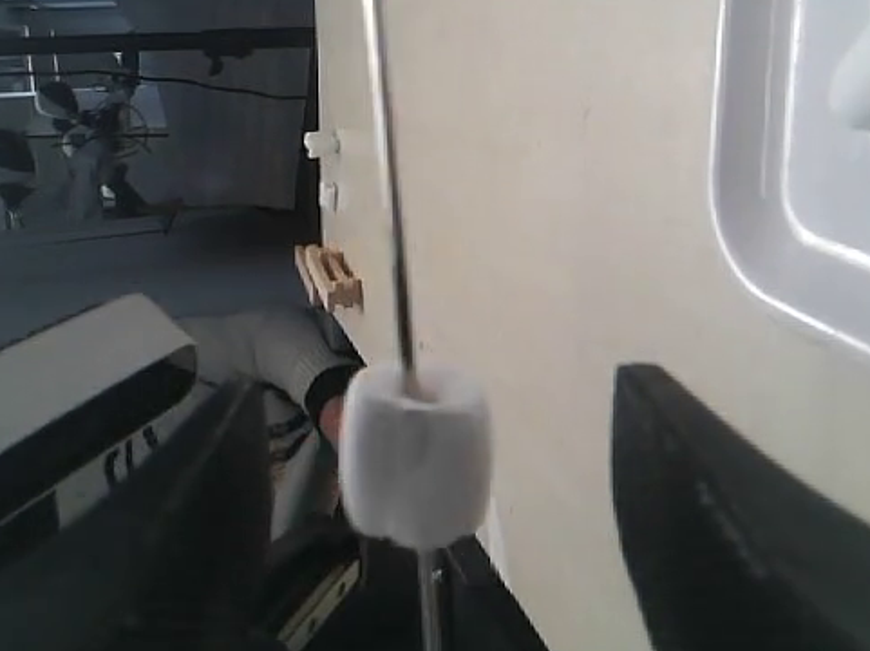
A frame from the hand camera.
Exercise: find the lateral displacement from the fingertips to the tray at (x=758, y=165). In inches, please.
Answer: 3.1 inches right
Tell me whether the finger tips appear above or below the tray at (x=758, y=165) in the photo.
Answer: below
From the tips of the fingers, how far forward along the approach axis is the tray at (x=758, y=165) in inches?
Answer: 4.2 inches
